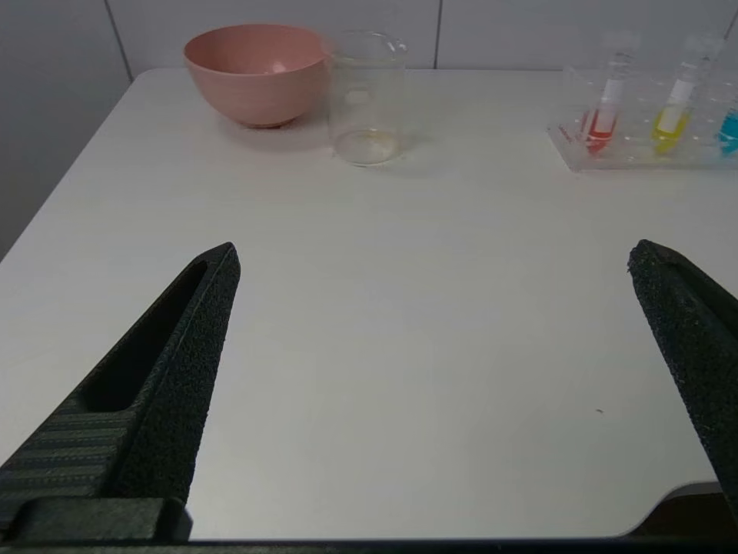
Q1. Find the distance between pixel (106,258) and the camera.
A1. around 15.7 inches

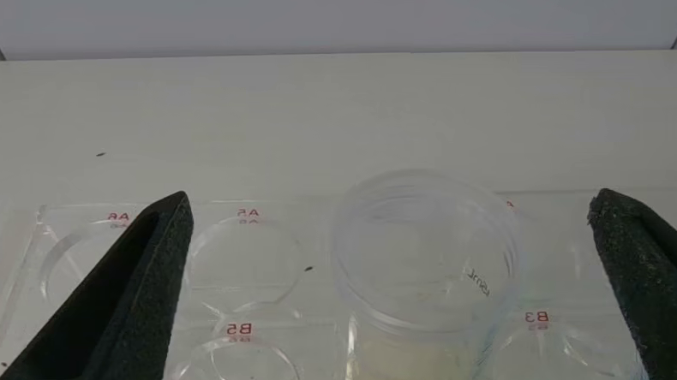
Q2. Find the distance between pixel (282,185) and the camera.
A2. around 10.6 inches

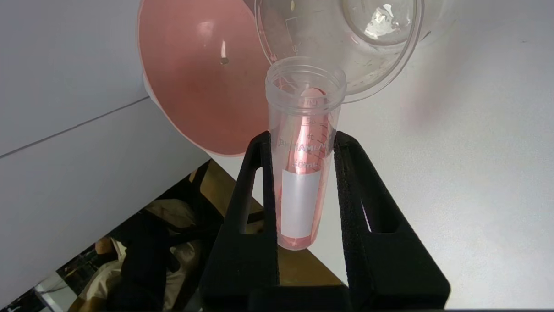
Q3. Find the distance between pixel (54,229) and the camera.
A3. around 19.1 inches

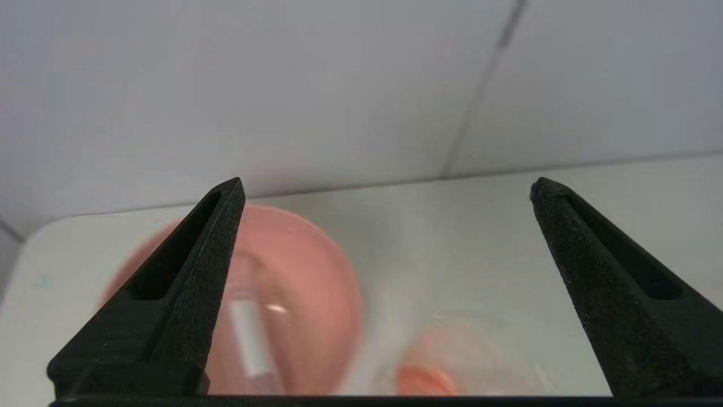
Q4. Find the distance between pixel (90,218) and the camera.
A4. around 12.7 inches

